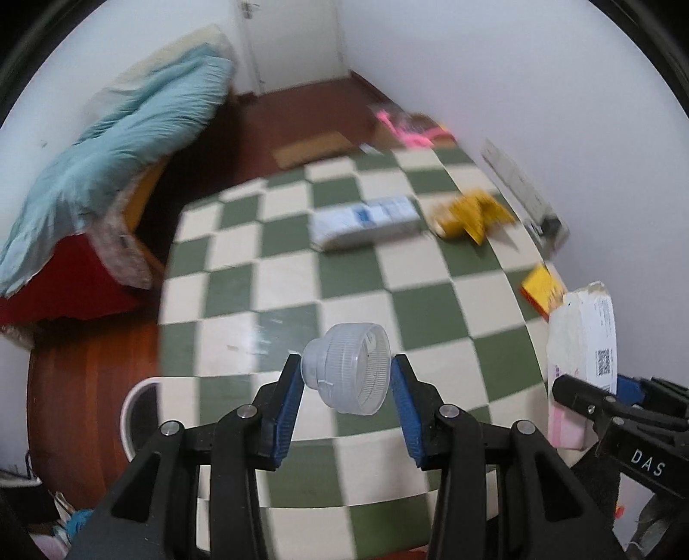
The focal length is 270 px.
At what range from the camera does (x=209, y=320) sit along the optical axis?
0.309 m

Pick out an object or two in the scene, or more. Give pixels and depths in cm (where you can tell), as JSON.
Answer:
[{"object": "light blue blanket", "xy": [116, 146]}, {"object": "crumpled yellow wrapper", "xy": [469, 213], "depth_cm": 30.7}, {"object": "white wall", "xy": [516, 86]}, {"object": "clear plastic cap", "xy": [351, 372]}]

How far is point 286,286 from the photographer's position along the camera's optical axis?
32.4cm

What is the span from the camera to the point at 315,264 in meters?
0.337

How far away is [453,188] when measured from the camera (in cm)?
39.1

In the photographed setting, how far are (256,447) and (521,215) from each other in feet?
2.854

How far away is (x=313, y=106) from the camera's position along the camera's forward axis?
1572 mm

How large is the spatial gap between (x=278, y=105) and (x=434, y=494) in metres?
2.302

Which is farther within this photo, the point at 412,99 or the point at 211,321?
the point at 412,99

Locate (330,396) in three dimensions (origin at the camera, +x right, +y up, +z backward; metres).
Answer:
(-0.008, -0.052, -0.123)

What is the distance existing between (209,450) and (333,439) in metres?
0.200

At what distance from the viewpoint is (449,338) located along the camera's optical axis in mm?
276

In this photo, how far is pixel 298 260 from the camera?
34.1 cm

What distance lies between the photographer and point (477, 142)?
759 millimetres

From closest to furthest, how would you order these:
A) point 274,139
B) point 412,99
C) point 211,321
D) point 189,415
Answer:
1. point 189,415
2. point 211,321
3. point 412,99
4. point 274,139

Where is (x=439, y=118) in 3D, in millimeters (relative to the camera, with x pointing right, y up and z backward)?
(406, 766, -930)

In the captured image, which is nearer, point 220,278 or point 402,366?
point 402,366

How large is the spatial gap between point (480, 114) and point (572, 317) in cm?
83.1
